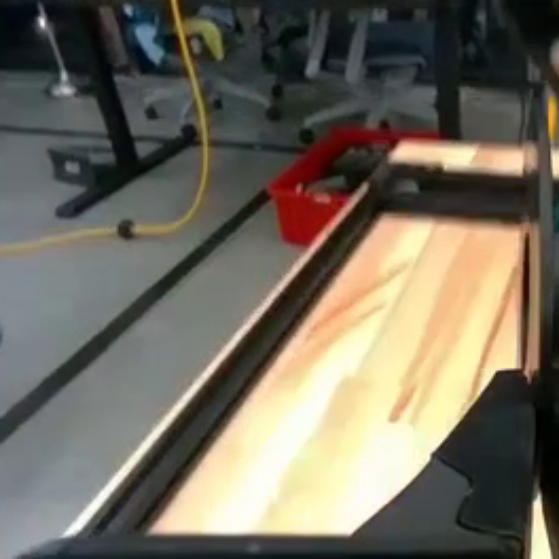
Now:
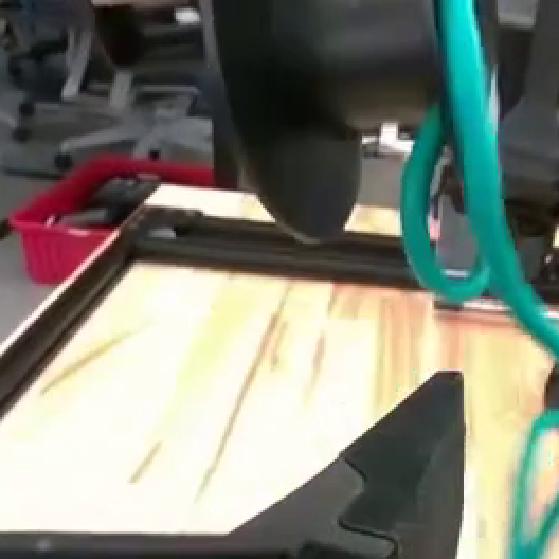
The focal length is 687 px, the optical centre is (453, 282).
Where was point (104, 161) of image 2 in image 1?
[341, 133]
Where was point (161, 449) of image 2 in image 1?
[416, 391]
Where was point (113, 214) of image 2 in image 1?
[350, 181]
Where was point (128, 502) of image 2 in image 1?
[388, 439]
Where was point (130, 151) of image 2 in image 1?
[362, 122]
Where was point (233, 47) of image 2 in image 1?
moved
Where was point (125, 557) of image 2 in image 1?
on the gripper
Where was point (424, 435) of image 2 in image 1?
on the gripper
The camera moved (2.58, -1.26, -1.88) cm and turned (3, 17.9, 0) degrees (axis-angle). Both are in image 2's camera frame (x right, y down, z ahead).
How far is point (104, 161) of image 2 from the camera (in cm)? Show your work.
In image 1: (341, 133)
Lens distortion: small
With the camera's turn undone = (341, 133) rotated by (-3, -17.9, 0) degrees = (103, 157)
Shift in y = 157 - 161 = -4 px, too small to triangulate
Estimated depth ≈ 241.1 cm
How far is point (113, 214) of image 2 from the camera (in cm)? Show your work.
In image 1: (350, 181)
Lens distortion: small
With the camera's turn undone = (350, 181) rotated by (-3, -17.9, 0) degrees = (113, 209)
Shift in y = 209 - 214 = -5 px, too small to triangulate
Estimated depth ≈ 213.6 cm
